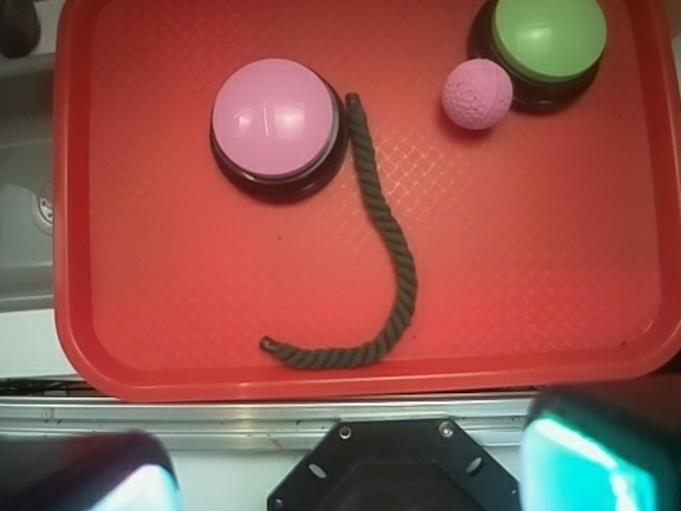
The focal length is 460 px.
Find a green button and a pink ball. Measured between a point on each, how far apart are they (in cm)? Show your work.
Green button: pixel (550, 28), depth ≈ 27.0 cm
Pink ball: pixel (476, 93), depth ≈ 27.3 cm
Difference across the image ≈ 6.2 cm
Depth difference = 27.3 - 27.0 = 0.3 cm
Distance = sqrt(difference across the image^2 + depth difference^2) = sqrt(6.2^2 + 0.3^2) = 6.2 cm
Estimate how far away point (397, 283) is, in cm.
30.0
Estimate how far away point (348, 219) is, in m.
0.303
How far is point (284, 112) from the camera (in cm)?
27.5
